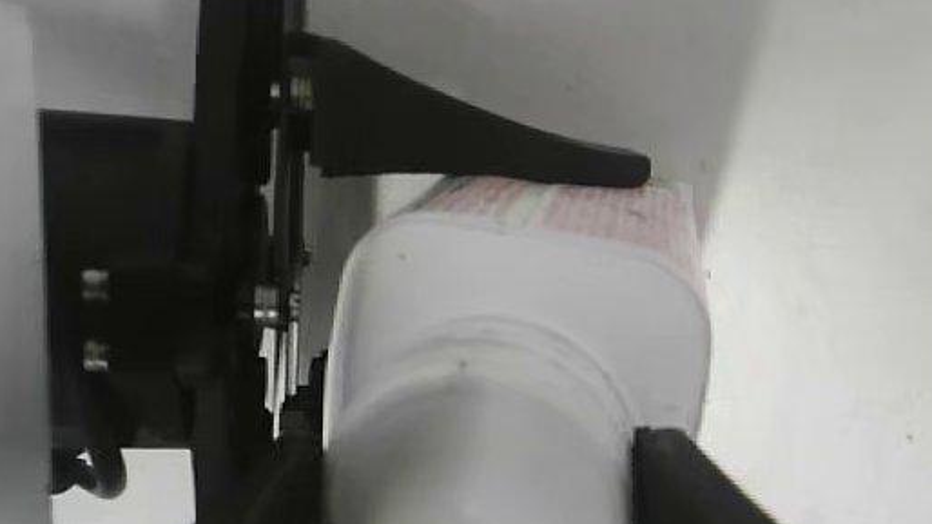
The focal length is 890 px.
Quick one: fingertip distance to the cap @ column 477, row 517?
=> It's 0.6 inches.
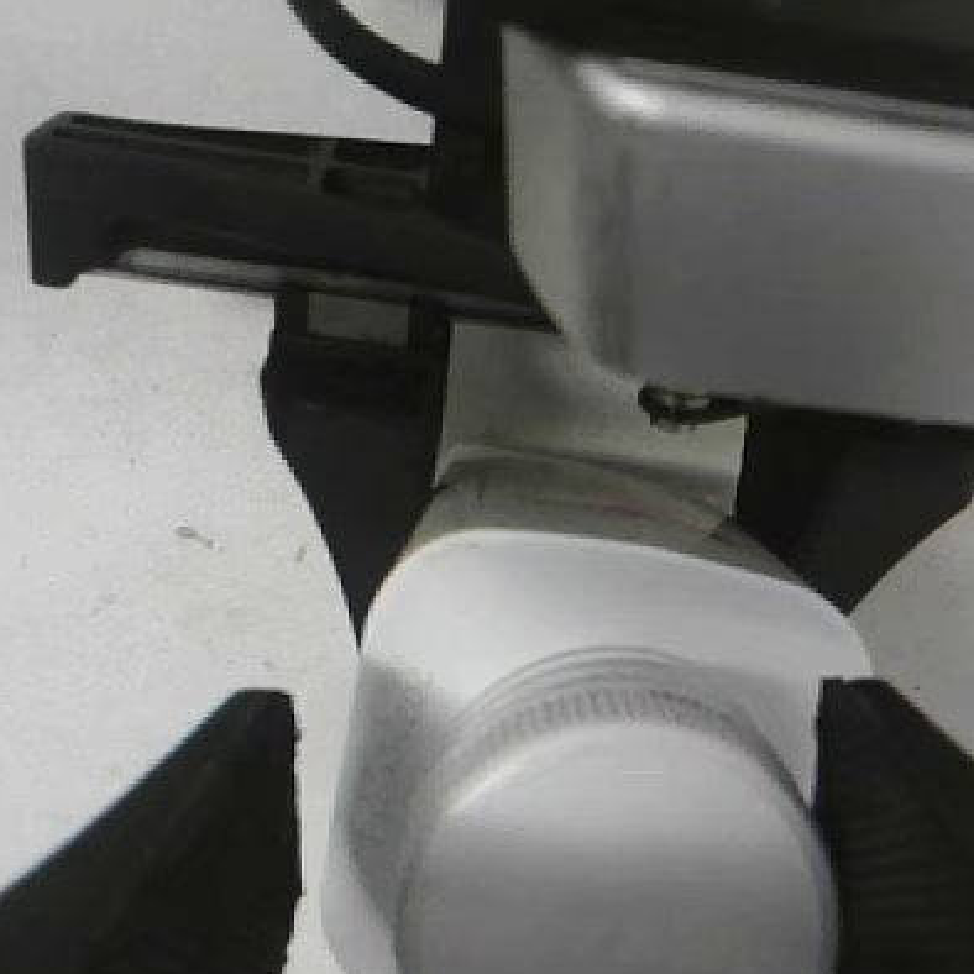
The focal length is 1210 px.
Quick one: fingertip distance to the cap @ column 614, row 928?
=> It's 1.0 inches.
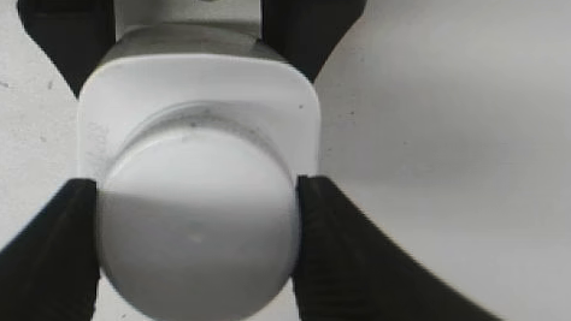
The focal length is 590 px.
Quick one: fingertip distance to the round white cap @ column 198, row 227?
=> It's 0.6 inches.
